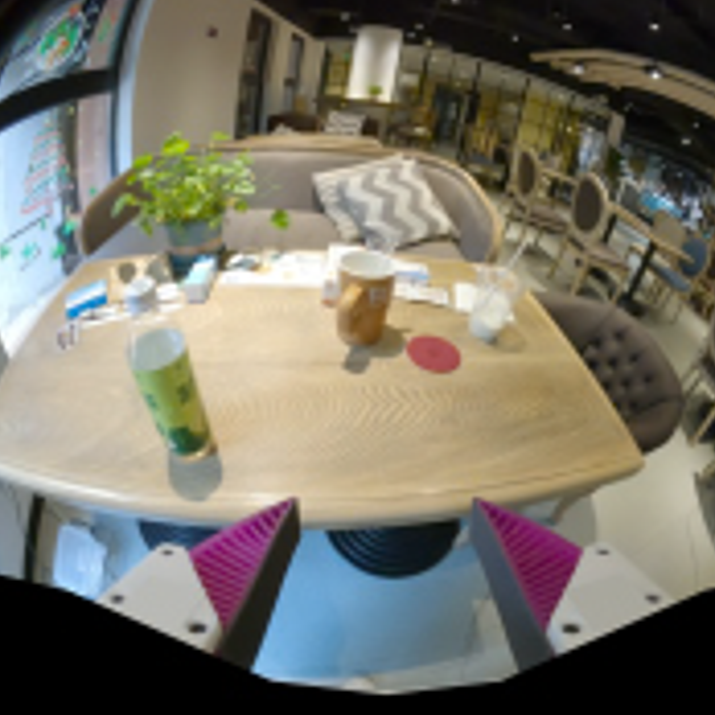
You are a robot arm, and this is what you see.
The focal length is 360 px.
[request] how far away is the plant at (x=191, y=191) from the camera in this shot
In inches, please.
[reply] Roughly 22.8 in.
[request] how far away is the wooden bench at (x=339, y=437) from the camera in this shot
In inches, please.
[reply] Roughly 17.0 in.
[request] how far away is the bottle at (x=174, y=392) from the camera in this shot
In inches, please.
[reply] Roughly 12.4 in.
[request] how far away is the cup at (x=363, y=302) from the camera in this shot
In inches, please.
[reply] Roughly 19.8 in.
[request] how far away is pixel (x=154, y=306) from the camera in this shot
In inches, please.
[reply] Roughly 10.8 in.
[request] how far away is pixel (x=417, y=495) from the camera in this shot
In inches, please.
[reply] Roughly 14.9 in.
